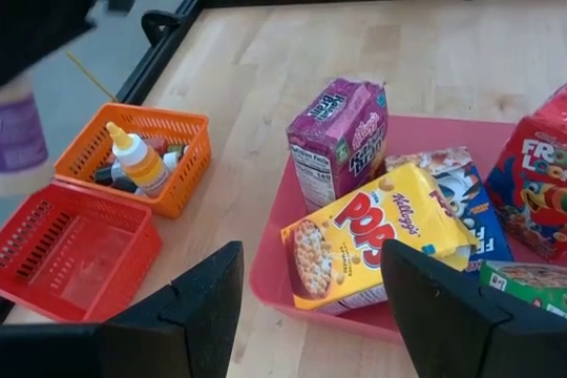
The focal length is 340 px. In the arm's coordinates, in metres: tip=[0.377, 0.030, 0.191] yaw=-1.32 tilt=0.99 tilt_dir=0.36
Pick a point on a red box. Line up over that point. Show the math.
Red box: at (550, 177)
Where the gripper would land: (333, 363)
Gap right in the picture ≈ 0.154 m
Gap up in the picture ≈ 0.091 m
Picture right, in the arm's axes = (cos(yaw), sin(yaw)) = (cos(-1.32), sin(-1.32)) = (0.248, -0.969)
Picture up, in the arm's axes = (-sin(yaw), cos(yaw)) = (0.969, 0.248)
Move = gap right × picture right + gap up × picture up = 0.154 × (0.248, -0.969) + 0.091 × (0.969, 0.248) = (0.126, -0.127) m
Goal = tip + move = (0.377, 0.030) + (0.126, -0.127) = (0.503, -0.097) m
Length of the move = √(0.126² + (-0.127)²) = 0.179 m
Lined up before the move (within 0.02 m)? 0.179 ≥ 0.02, so no
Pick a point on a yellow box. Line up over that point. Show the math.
Yellow box: at (396, 209)
Where the gripper would land: (333, 363)
Gap right in the picture ≈ 0.054 m
Gap up in the picture ≈ 0.081 m
Picture right, in the arm's axes = (cos(yaw), sin(yaw)) = (cos(-1.32), sin(-1.32)) = (0.248, -0.969)
Picture up, in the arm's axes = (-sin(yaw), cos(yaw)) = (0.969, 0.248)
Move = gap right × picture right + gap up × picture up = 0.054 × (0.248, -0.969) + 0.081 × (0.969, 0.248) = (0.092, -0.032) m
Goal = tip + move = (0.377, 0.030) + (0.092, -0.032) = (0.469, -0.002) m
Length of the move = √(0.092² + (-0.032)²) = 0.097 m
Lined up before the move (within 0.02 m)? 0.097 ≥ 0.02, so no
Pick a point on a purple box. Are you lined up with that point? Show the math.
Purple box: at (337, 129)
Where the gripper would land: (333, 363)
Gap right in the picture ≈ 0.018 m
Gap up in the picture ≈ 0.123 m
Picture right, in the arm's axes = (cos(yaw), sin(yaw)) = (cos(-1.32), sin(-1.32)) = (0.248, -0.969)
Picture up, in the arm's axes = (-sin(yaw), cos(yaw)) = (0.969, 0.248)
Move = gap right × picture right + gap up × picture up = 0.018 × (0.248, -0.969) + 0.123 × (0.969, 0.248) = (0.124, 0.013) m
Goal = tip + move = (0.377, 0.030) + (0.124, 0.013) = (0.501, 0.043) m
Length of the move = √(0.124² + 0.013²) = 0.125 m
Lined up (within 0.02 m)? 0.125 ≥ 0.02, so no
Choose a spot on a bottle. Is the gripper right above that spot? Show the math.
Bottle: at (137, 156)
Where the gripper would land: (333, 363)
Gap right in the picture ≈ -0.156 m
Gap up in the picture ≈ 0.157 m
Picture right, in the arm's axes = (cos(yaw), sin(yaw)) = (cos(-1.32), sin(-1.32)) = (0.248, -0.969)
Picture up, in the arm's axes = (-sin(yaw), cos(yaw)) = (0.969, 0.248)
Move = gap right × picture right + gap up × picture up = -0.156 × (0.248, -0.969) + 0.157 × (0.969, 0.248) = (0.113, 0.190) m
Goal = tip + move = (0.377, 0.030) + (0.113, 0.190) = (0.490, 0.220) m
Length of the move = √(0.113² + 0.190²) = 0.221 m
Lined up (within 0.02 m)? 0.221 ≥ 0.02, so no
